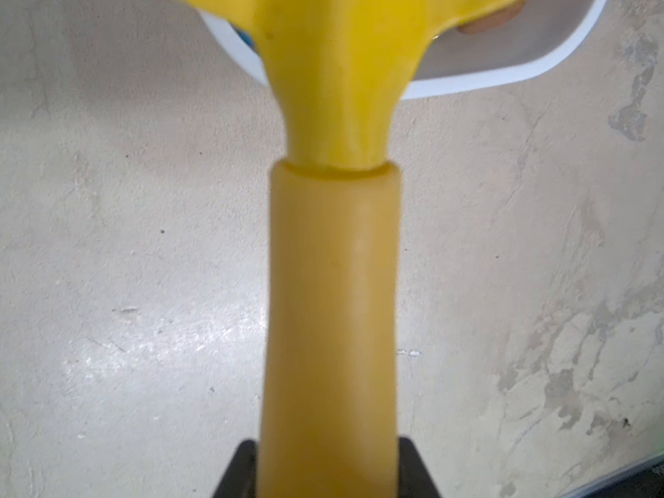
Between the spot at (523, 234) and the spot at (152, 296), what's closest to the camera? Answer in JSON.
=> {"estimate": "spot at (152, 296)"}
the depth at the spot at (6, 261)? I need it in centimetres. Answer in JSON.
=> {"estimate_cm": 17.9}
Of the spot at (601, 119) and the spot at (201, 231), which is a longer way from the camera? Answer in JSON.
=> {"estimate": "spot at (601, 119)"}
